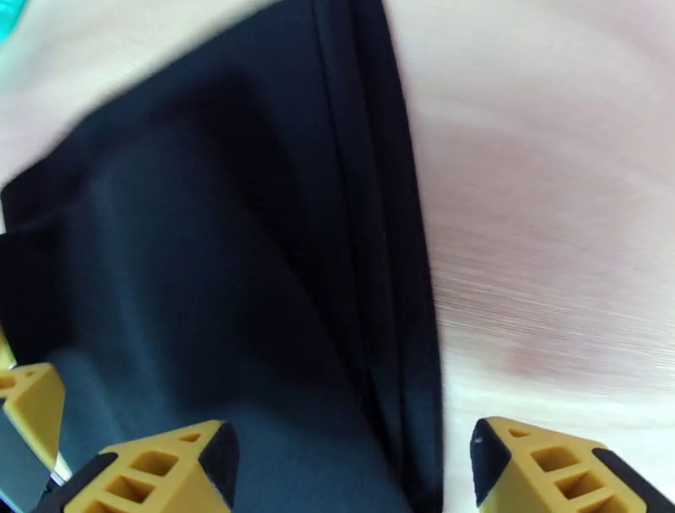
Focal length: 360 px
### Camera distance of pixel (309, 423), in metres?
I'd estimate 0.113m.

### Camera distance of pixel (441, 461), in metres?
I'd estimate 0.115m.

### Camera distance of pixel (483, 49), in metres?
I'd estimate 0.083m.

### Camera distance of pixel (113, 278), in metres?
I'd estimate 0.115m.

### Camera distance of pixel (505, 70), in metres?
I'd estimate 0.083m.

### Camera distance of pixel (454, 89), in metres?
I'd estimate 0.088m.

